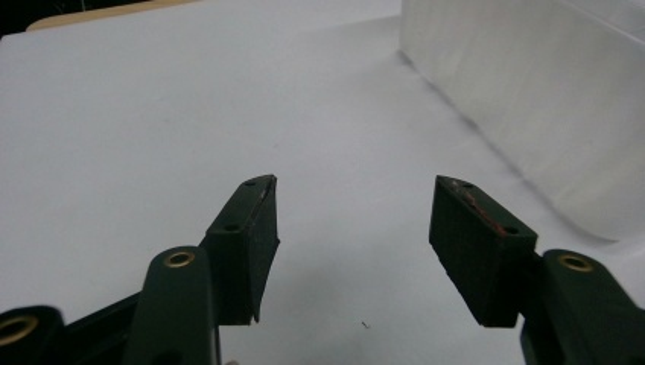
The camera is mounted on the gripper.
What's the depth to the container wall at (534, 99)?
7.3 inches
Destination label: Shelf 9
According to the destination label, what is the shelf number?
Shelf 9
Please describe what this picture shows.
Two dark gripper jaws are held open above a plain white surface, with part of a translucent whitish container visible at the upper right.
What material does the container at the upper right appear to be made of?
It appears to be made of translucent plastic.
